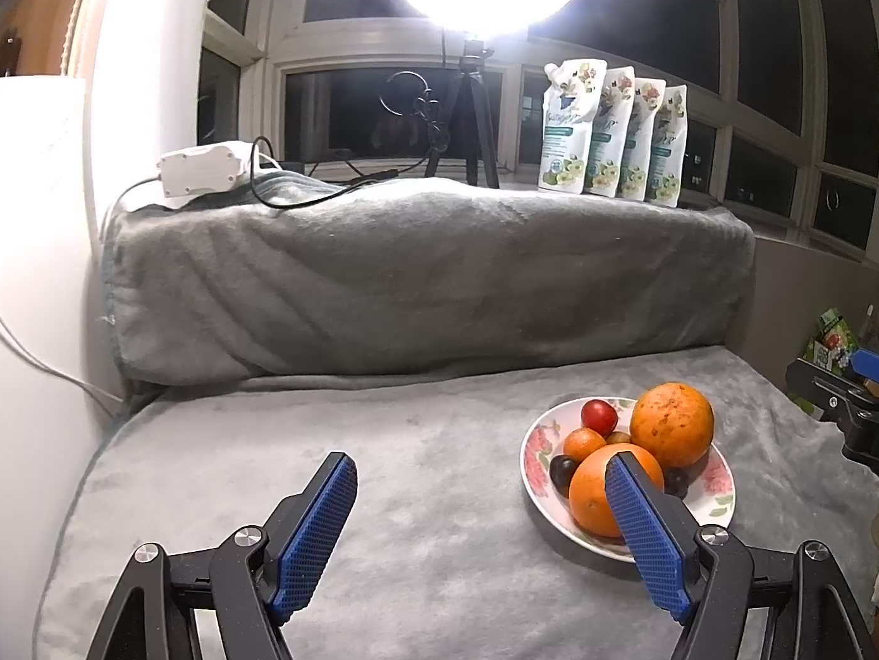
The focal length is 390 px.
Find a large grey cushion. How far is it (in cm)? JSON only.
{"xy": [437, 276], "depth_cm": 35.9}
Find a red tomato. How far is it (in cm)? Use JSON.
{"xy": [599, 416], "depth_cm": 31.4}
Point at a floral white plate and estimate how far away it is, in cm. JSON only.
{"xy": [711, 490], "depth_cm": 25.8}
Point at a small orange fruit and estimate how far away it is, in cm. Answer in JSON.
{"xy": [589, 505], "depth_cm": 21.8}
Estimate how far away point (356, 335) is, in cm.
37.0
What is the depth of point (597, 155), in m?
0.541
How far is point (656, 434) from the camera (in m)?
0.273
